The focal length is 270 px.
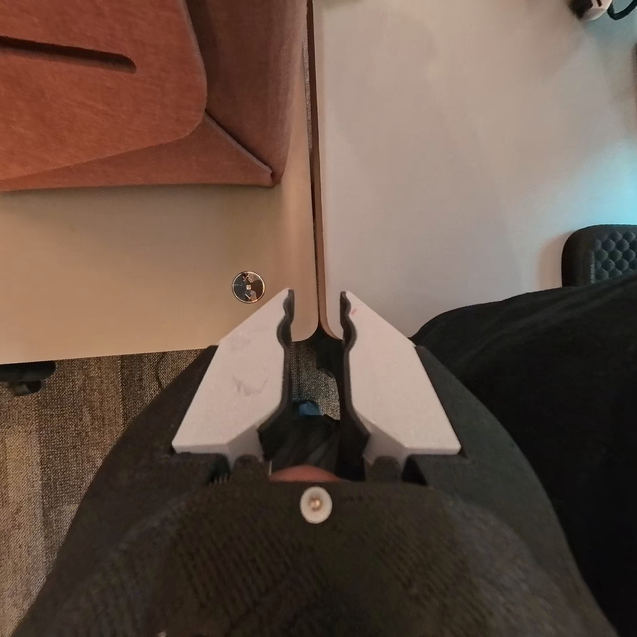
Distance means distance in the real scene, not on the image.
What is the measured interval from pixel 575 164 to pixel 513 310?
0.258 m

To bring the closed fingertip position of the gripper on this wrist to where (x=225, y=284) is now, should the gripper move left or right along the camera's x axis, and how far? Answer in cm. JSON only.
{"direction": "left", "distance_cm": 10.1}

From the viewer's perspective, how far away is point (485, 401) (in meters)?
0.192

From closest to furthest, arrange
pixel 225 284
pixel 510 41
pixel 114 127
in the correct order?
pixel 114 127 → pixel 225 284 → pixel 510 41

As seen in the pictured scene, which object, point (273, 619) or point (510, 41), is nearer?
point (273, 619)

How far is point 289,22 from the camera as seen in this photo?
0.416ft

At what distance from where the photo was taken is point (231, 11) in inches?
4.52

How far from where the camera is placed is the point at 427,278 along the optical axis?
29.6 cm

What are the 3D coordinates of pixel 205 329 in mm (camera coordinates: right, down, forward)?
(-121, 11, 285)

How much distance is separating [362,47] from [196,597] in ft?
1.344

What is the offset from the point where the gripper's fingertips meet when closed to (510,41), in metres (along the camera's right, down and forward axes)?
(0.229, -0.315, 0.166)

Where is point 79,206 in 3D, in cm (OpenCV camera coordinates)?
(-23.4, -10.9, 26.2)

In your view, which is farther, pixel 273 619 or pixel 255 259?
pixel 255 259

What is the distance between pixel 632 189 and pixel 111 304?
2.137ft

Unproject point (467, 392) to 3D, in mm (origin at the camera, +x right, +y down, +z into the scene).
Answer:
(43, 22, 77)

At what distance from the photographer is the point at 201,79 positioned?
108 mm

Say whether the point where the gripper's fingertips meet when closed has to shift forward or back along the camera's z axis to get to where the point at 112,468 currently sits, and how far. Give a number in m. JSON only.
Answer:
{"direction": "back", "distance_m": 0.093}

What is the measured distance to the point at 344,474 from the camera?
242 millimetres

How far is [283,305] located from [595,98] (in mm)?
516

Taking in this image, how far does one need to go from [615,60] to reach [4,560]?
74.24 inches

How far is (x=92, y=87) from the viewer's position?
0.371ft

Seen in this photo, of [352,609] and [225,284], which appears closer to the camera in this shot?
[352,609]

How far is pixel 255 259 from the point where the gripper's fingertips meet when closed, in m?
0.166

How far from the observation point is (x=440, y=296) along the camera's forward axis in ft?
0.979

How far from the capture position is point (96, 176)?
0.721 feet

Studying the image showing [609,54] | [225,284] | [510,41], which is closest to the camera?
[225,284]

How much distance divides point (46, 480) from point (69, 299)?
107.7 cm
